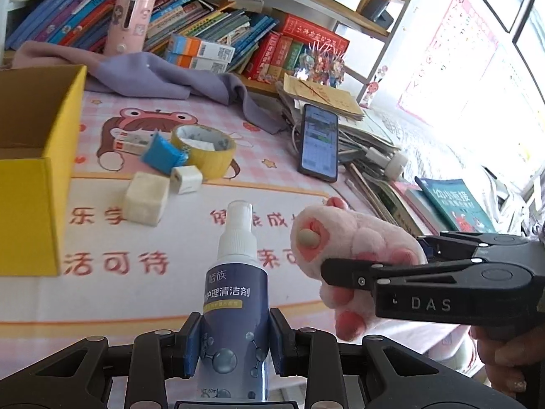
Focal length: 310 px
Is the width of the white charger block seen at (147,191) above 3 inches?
nope
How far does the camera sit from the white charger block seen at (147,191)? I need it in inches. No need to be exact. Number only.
12
